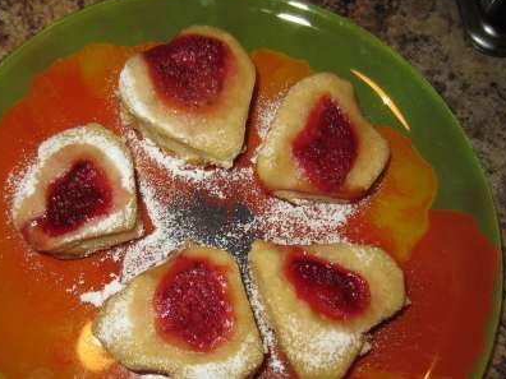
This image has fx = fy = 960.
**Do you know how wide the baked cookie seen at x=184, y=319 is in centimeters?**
about 7 cm

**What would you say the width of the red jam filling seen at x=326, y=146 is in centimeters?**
about 3 cm

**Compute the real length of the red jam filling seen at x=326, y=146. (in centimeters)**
about 4 cm

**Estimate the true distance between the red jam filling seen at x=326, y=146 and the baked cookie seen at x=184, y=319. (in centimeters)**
about 10 cm

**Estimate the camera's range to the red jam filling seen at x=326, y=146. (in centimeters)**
about 43 cm

